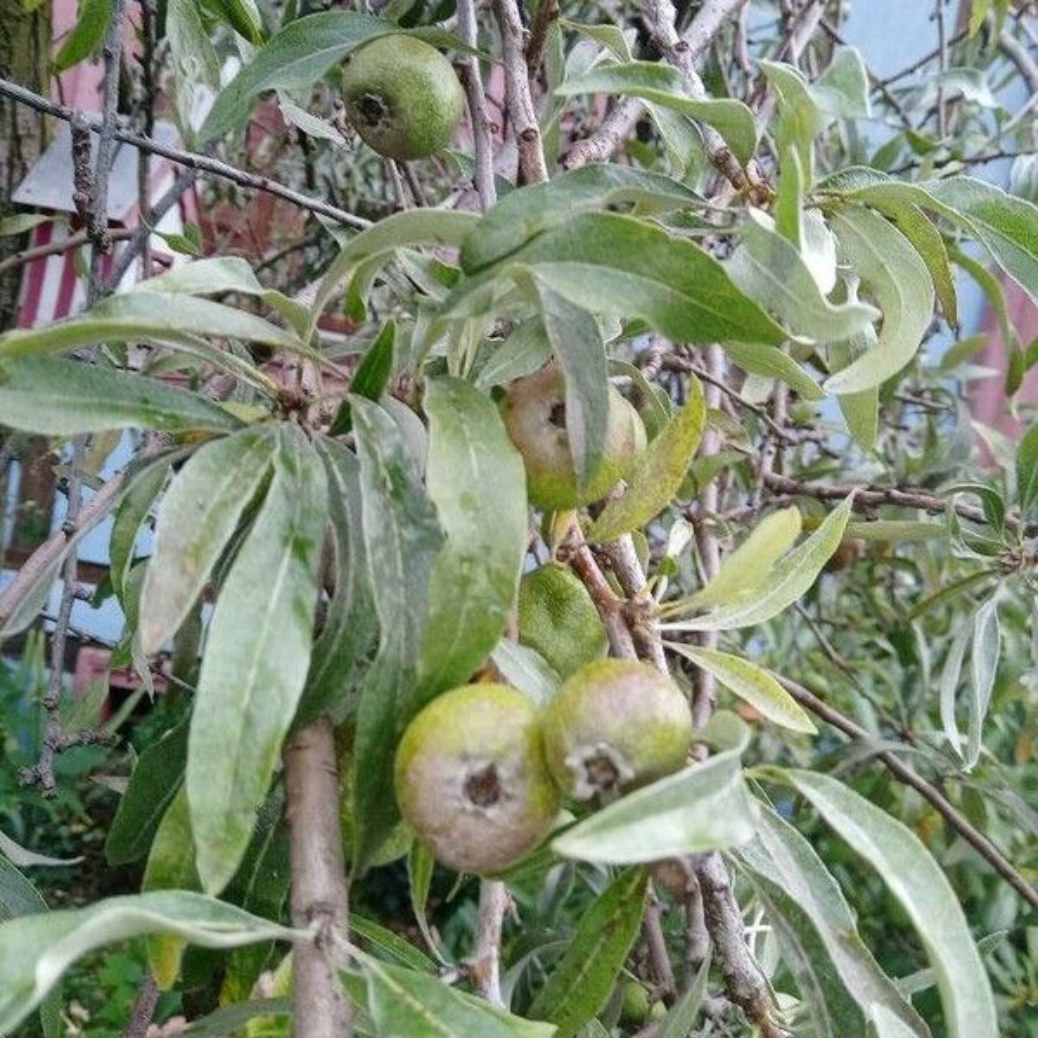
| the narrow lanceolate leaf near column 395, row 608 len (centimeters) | 7.7 |
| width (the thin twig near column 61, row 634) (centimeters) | 0.5 |
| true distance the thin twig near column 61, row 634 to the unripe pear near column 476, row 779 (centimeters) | 21.9 |
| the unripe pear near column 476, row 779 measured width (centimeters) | 3.0 |
